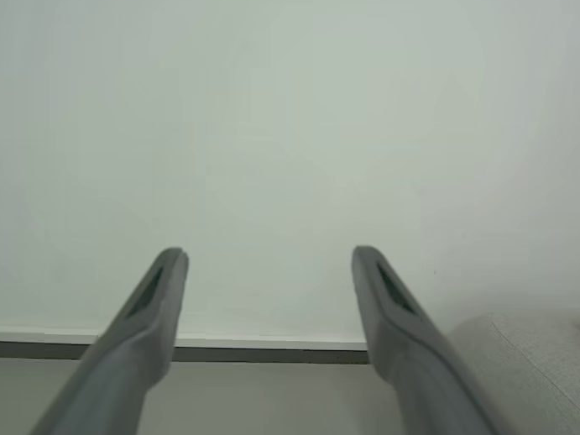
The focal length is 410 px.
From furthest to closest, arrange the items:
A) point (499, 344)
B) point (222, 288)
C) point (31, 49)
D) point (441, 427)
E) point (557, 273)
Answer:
point (557, 273) > point (222, 288) > point (499, 344) > point (31, 49) > point (441, 427)

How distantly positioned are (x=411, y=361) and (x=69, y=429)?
0.189 ft

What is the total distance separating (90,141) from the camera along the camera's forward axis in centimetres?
58.7

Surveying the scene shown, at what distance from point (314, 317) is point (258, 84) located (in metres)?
0.485

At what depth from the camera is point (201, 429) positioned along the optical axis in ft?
2.260

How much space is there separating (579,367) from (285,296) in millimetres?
473

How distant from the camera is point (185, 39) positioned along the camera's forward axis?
0.566 metres

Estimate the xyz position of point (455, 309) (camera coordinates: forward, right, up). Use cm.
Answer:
(96.8, 38.1, -21.3)

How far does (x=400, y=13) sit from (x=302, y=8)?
0.510 feet

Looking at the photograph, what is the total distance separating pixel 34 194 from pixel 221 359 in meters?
0.475

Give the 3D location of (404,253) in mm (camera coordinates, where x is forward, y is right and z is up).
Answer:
(848, 232, -72)

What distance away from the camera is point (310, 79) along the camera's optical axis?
640mm

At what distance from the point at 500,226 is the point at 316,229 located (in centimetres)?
41.0

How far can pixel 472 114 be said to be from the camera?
747 millimetres

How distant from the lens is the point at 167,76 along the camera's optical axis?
58.0 centimetres

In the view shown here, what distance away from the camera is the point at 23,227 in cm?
61.1

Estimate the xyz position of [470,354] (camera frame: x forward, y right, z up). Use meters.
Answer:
(0.624, 0.270, -0.206)

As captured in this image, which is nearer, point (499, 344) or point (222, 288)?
point (499, 344)

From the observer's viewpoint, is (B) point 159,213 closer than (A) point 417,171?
Yes

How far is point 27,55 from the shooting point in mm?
518

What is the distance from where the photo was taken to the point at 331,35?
0.621m

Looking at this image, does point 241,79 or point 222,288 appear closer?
point 241,79

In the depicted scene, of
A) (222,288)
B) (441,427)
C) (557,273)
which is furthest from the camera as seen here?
(557,273)
